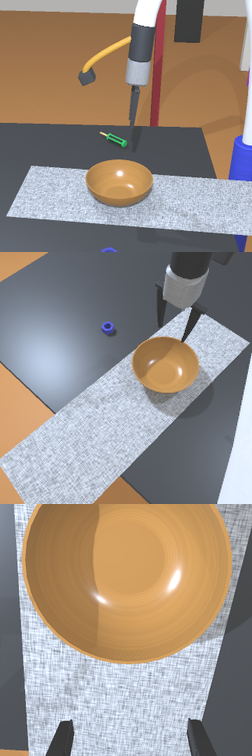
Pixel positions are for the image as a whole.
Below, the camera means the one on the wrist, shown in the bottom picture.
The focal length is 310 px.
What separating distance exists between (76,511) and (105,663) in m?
0.162

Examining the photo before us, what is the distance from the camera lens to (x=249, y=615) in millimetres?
312

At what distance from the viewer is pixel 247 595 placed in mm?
304

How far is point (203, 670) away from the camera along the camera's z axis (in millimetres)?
343

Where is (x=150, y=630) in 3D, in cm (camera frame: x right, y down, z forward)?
(2.4, 0.0, 29.8)

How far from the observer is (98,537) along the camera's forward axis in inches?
11.20

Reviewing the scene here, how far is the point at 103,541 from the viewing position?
0.939 feet

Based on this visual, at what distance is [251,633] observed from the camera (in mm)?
320

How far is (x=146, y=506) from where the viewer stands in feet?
0.871

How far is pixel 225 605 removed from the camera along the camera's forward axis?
1.013 feet

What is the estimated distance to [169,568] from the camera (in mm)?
292

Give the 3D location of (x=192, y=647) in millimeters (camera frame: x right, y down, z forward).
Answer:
(70, 18, 331)

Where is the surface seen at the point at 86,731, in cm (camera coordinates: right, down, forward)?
(-4.9, 12.6, 39.3)
